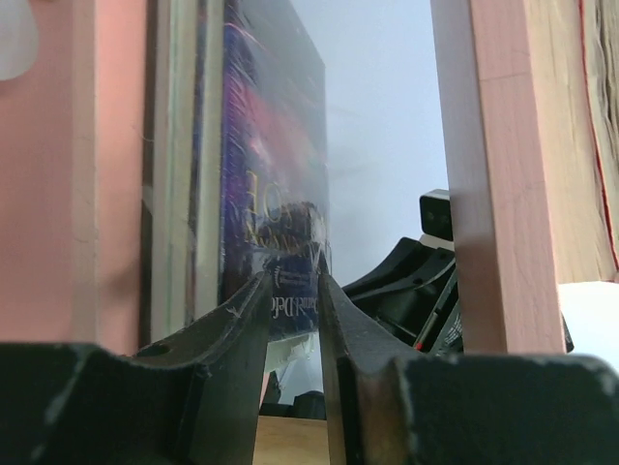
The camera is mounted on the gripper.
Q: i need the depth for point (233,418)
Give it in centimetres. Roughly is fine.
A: 8 centimetres.
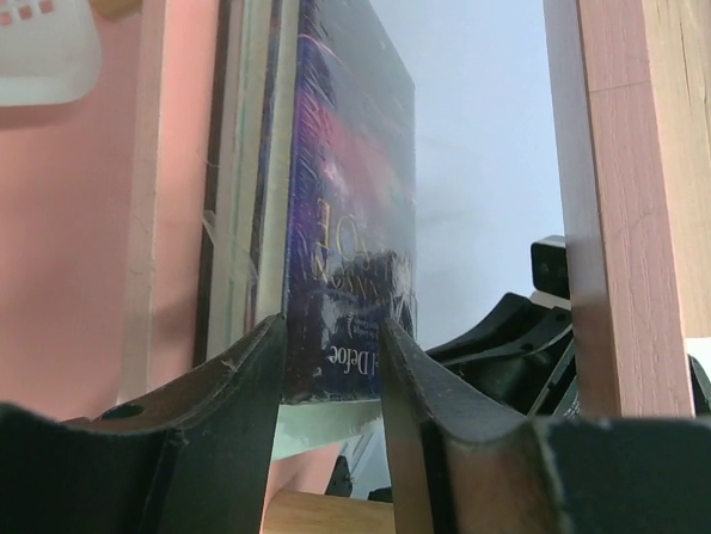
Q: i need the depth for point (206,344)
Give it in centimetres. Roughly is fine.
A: 20 centimetres.
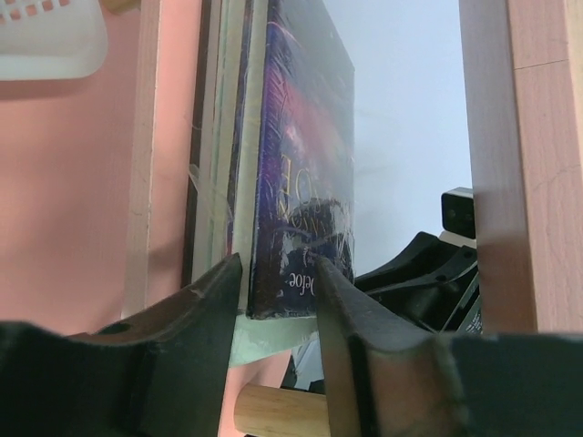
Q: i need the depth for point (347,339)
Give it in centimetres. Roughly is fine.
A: 7 centimetres.
